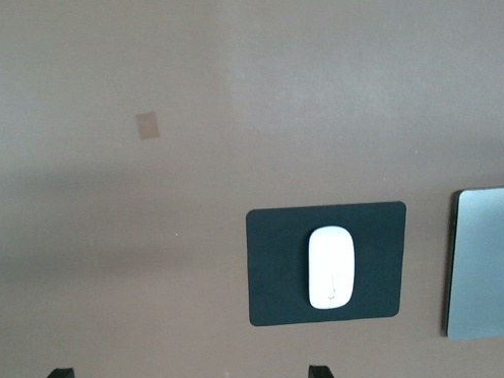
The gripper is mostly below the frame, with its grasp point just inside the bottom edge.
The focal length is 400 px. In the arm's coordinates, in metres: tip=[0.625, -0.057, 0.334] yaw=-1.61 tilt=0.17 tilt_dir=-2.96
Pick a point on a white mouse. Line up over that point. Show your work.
White mouse: at (331, 255)
Going straight down, the gripper lands at: (199, 206)
Gap right in the picture ≈ 0.166 m
Gap up in the picture ≈ -0.065 m
Picture right, in the arm's axes = (cos(yaw), sin(yaw)) = (cos(-1.61), sin(-1.61)) = (-0.039, -0.999)
Picture up, in the arm's axes = (-sin(yaw), cos(yaw)) = (0.999, -0.039)
Move = gap right * picture right + gap up * picture up = 0.166 * (-0.039, -0.999) + (-0.065) * (0.999, -0.039) = (-0.071, -0.163) m
Target = tip + move = (0.625, -0.057) + (-0.071, -0.163) = (0.554, -0.220) m
Distance to move = sqrt((-0.071)^2 + (-0.163)^2) = 0.178 m
Lined up to begin with (within 0.02 m)? 0.178 >= 0.02, so no
